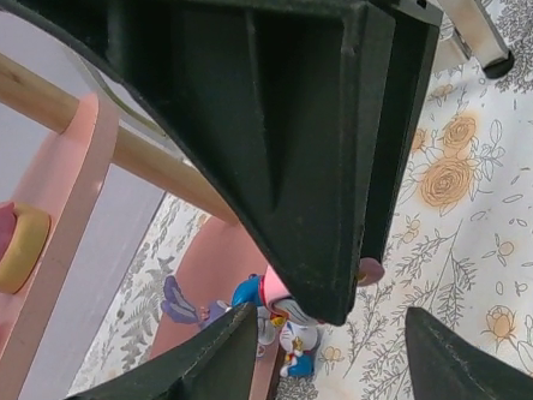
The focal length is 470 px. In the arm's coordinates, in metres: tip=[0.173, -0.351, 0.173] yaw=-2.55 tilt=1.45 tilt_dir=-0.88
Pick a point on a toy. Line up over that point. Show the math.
Toy: pixel (4, 236)
Spot straight below the gripper: (330, 315)
Error right in the picture ≈ -0.181 m
Error up in the picture ≈ 0.076 m
Picture right, in the arm's axes = (cos(yaw), sin(yaw)) = (cos(-2.55), sin(-2.55)) = (-0.830, -0.558)
Picture up, in the arm's axes = (-sin(yaw), cos(yaw)) = (0.558, -0.830)
Move = error right · picture right + error up · picture up = -0.181 · (-0.830, -0.558) + 0.076 · (0.558, -0.830) = (0.193, 0.038) m
Target = tip + move = (0.173, -0.351) + (0.193, 0.038) = (0.366, -0.313) m
Distance to move = √(0.193² + 0.038²) = 0.197 m
Already lined up (within 0.02 m)? 0.197 ≥ 0.02, so no
